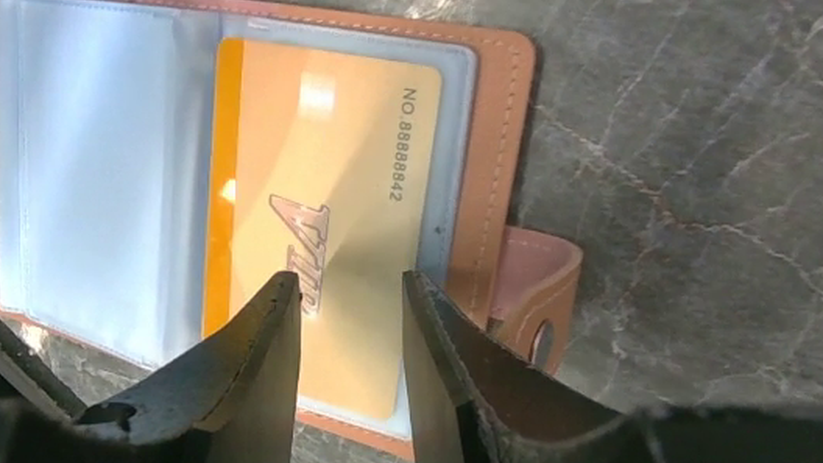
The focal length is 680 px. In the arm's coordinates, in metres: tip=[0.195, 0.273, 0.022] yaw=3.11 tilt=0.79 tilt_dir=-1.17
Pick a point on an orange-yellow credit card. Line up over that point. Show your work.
Orange-yellow credit card: at (324, 190)
Spot straight below the gripper: (363, 277)
Gap right in the picture ≈ -0.009 m
Gap up in the picture ≈ 0.020 m
Picture right, in the arm's axes = (cos(yaw), sin(yaw)) = (cos(3.11), sin(3.11)) = (-1.000, 0.032)
Picture up, in the arm's axes = (-sin(yaw), cos(yaw)) = (-0.032, -1.000)
Move = gap right × picture right + gap up × picture up = -0.009 × (-1.000, 0.032) + 0.020 × (-0.032, -1.000) = (0.008, -0.020) m
New position = tip + move = (0.195, 0.273) + (0.008, -0.020) = (0.203, 0.253) m
Distance to move = √(0.008² + (-0.020)²) = 0.022 m
Lined up to begin with (within 0.02 m)? 0.022 ≥ 0.02, so no
